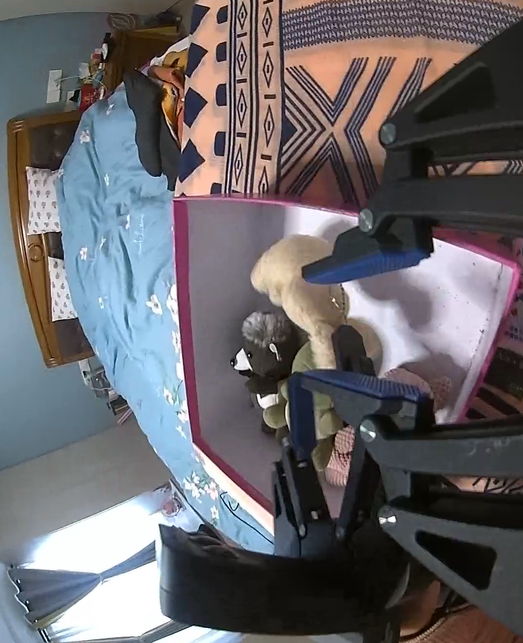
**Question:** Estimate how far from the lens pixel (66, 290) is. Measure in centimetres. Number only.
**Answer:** 154.4

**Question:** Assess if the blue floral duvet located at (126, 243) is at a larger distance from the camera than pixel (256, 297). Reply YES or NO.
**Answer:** YES

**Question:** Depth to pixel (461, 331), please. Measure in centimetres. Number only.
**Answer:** 19.1

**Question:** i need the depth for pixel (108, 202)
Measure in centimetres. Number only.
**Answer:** 99.7

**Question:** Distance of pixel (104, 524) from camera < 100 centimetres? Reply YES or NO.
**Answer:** NO

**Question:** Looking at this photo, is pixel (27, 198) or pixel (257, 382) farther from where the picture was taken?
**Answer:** pixel (27, 198)

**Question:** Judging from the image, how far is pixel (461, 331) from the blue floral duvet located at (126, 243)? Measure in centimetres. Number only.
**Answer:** 90.4

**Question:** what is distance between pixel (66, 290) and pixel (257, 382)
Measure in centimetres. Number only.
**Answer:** 174.4

